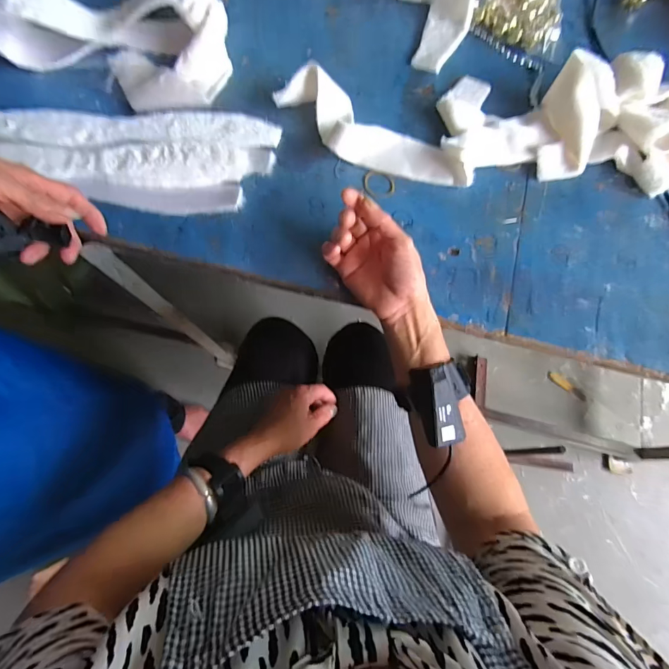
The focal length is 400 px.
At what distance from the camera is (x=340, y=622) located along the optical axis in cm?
22.5

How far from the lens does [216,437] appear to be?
0.47 m

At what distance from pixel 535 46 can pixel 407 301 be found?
1.344ft

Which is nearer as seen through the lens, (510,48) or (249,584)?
(249,584)

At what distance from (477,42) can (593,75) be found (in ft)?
0.52

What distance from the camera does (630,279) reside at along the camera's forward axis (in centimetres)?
42.8

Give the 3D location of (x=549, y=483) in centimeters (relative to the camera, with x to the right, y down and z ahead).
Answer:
(55.0, 38.1, 105.2)

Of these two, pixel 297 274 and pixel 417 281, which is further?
pixel 297 274

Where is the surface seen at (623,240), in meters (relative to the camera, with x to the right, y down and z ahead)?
(0.313, -0.102, 0.441)

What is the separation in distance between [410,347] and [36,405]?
0.45m

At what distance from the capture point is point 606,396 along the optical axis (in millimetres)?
1065

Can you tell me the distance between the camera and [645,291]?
0.42 metres

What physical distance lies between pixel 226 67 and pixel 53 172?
25.0 cm

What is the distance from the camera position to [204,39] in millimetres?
486

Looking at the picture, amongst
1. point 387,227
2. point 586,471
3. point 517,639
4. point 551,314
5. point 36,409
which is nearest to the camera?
point 517,639

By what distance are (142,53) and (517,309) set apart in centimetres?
57.1

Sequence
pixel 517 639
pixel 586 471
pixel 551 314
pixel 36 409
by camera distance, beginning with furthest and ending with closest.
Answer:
pixel 586 471 > pixel 36 409 > pixel 551 314 > pixel 517 639

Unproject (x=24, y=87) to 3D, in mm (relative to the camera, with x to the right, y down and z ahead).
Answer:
(-417, -333, 526)

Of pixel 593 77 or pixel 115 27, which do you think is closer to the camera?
pixel 593 77

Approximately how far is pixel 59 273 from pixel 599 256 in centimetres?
114.9

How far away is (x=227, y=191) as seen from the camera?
1.497 ft

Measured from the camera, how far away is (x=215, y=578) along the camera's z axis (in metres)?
0.25

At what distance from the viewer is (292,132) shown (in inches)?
18.85
